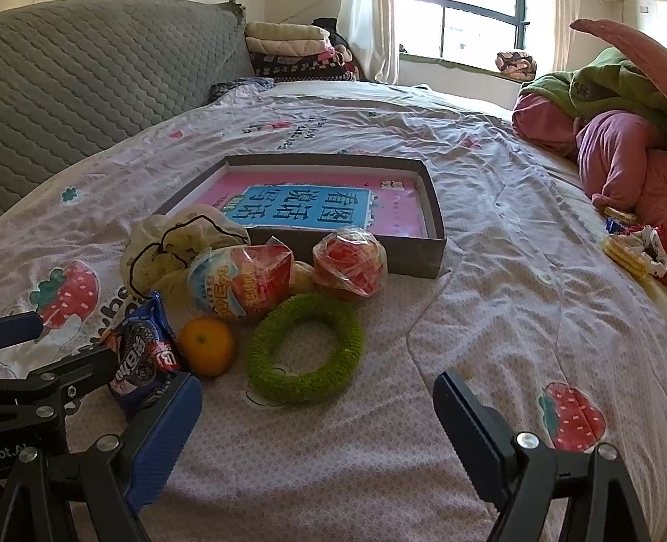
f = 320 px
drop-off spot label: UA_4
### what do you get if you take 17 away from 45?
45 minus 17 is 28.

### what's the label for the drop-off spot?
the drop-off spot label is UA_4.

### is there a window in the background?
yes, there's a window at the back of the room.

### So how far away from us is the cream drawstring pouch located at (168, 247) in this picture? Reply in plain English.
Looks like 23.8 cm.

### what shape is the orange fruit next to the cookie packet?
it's round, like a ball.

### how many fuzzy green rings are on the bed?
there is one fuzzy green ring.

### Kindly provide the distance between the cream drawstring pouch located at (168, 247) and the spot at (269, 281). Reply in plain English.
Around 10.5 cm, point to point.

